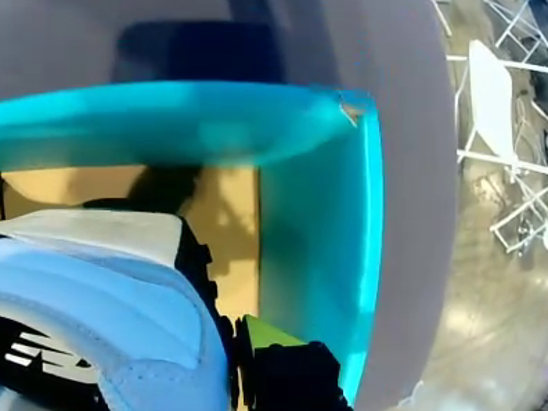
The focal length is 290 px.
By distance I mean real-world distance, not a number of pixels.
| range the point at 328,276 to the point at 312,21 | 21.8cm. |
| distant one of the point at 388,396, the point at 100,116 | The point at 388,396. |
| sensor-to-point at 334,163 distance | 10.8cm. |
